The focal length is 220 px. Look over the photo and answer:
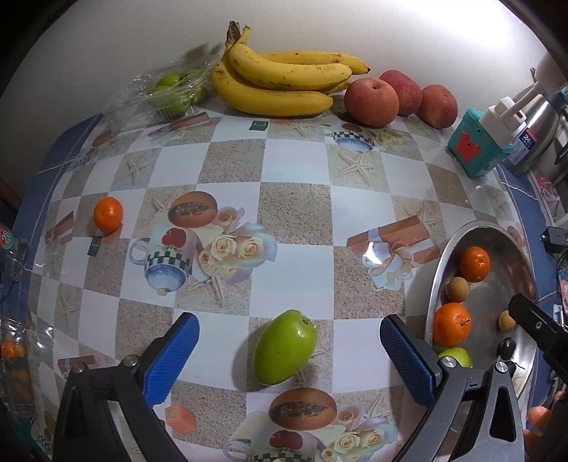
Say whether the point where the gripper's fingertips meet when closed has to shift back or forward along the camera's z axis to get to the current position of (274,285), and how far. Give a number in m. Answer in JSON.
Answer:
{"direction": "forward", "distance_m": 0.041}

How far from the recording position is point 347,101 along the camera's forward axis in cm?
22.5

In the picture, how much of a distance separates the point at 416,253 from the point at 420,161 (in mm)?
133

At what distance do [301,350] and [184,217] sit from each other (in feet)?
0.512

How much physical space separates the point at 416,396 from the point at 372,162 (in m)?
0.225

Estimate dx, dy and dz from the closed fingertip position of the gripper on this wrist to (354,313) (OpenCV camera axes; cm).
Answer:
(5.4, 1.6, 3.5)

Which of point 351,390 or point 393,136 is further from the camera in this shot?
point 393,136

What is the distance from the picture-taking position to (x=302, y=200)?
19.6 centimetres

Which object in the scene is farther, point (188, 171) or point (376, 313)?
point (188, 171)

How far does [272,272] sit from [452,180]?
0.861ft

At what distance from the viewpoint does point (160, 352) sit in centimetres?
7.1

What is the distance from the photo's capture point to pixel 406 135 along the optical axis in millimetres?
243

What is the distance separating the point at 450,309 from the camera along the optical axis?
14.0cm

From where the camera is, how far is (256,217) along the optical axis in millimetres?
190

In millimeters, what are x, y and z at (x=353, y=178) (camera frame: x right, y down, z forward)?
(67, -74, 207)

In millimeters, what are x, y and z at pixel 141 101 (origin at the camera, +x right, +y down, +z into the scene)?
(-204, -208, 200)

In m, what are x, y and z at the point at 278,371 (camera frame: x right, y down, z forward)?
(-0.006, 0.076, 0.123)

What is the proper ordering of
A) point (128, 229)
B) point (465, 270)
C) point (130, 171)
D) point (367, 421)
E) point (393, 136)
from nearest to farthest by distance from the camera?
1. point (367, 421)
2. point (465, 270)
3. point (128, 229)
4. point (130, 171)
5. point (393, 136)

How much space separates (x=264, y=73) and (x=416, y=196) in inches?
8.88

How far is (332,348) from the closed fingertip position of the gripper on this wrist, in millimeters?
60

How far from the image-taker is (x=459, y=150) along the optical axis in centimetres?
22.4

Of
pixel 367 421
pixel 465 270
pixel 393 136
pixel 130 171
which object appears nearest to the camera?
pixel 367 421

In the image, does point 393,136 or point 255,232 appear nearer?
point 255,232

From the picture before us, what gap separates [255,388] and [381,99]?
12.73 inches

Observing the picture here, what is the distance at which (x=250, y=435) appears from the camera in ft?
0.414

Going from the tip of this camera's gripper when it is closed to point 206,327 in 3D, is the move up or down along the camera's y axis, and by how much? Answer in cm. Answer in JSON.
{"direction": "down", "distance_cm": 2.7}

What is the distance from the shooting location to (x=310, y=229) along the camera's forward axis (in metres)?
0.187
